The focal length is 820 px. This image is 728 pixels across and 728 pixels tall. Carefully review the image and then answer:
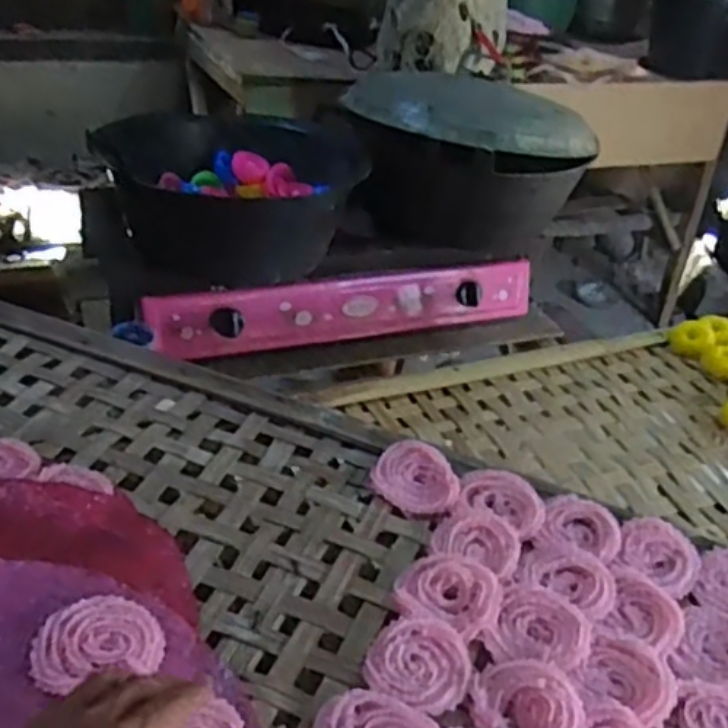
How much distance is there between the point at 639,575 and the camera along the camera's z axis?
25.45 inches

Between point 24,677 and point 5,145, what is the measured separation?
1.883 meters

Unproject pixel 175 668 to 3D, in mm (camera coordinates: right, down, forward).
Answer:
(-120, 194, 524)

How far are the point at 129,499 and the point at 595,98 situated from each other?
1726 mm

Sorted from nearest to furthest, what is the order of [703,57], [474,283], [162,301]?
[162,301] → [474,283] → [703,57]

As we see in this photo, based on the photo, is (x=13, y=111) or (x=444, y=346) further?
(x=13, y=111)

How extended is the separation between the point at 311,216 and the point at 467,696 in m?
0.775

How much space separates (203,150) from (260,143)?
93mm

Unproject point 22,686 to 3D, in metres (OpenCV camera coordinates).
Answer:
(-0.204, 0.192, 0.491)

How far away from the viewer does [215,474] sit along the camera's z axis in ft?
2.316

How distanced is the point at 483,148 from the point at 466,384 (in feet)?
1.377

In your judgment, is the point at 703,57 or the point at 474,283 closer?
the point at 474,283

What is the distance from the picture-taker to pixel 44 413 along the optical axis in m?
0.753

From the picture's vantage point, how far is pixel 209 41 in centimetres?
185.4

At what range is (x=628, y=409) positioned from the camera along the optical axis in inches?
34.13

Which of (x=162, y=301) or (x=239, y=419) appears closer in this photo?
(x=239, y=419)

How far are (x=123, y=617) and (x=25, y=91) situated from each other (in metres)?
1.879

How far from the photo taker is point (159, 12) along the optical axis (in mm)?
2091

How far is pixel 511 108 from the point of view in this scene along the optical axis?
1193 millimetres

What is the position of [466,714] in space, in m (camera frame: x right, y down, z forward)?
(0.065, 0.224, 0.527)

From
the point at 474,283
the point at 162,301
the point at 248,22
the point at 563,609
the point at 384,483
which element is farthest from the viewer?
the point at 248,22

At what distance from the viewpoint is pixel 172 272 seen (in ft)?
3.915

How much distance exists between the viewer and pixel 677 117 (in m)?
2.143
